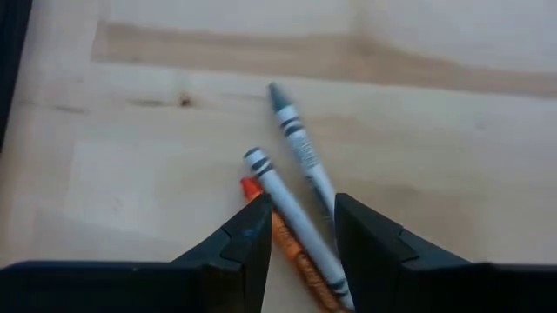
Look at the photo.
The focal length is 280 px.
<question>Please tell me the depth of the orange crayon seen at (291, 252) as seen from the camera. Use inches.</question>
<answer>5 in</answer>
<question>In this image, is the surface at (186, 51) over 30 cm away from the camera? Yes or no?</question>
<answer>no</answer>
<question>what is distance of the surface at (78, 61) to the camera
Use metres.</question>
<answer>0.16 m</answer>
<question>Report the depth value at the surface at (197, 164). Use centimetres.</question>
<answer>14 cm</answer>
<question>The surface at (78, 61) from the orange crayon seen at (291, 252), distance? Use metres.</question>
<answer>0.16 m</answer>
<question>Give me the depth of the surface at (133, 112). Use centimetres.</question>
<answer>15 cm</answer>
